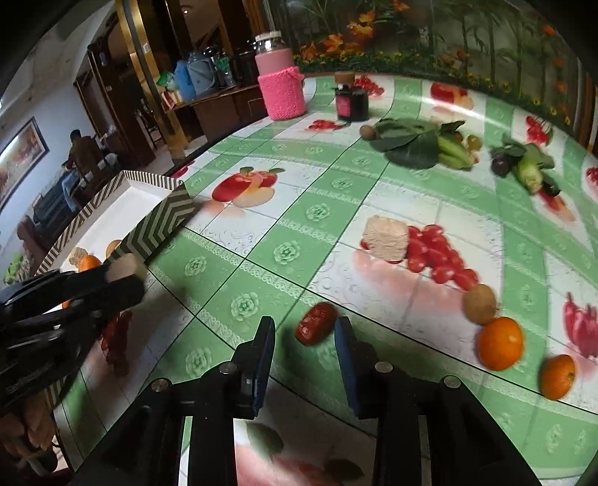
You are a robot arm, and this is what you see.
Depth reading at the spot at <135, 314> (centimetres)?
16.5 centimetres
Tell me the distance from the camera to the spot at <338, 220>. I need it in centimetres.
18.9 centimetres
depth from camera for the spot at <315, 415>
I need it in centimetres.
10.6 centimetres
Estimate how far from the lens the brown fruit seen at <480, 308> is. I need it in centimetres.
10.6 centimetres
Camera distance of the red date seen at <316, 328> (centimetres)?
12.1 centimetres
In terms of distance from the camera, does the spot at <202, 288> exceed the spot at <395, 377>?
yes
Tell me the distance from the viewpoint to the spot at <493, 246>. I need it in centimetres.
14.5 centimetres
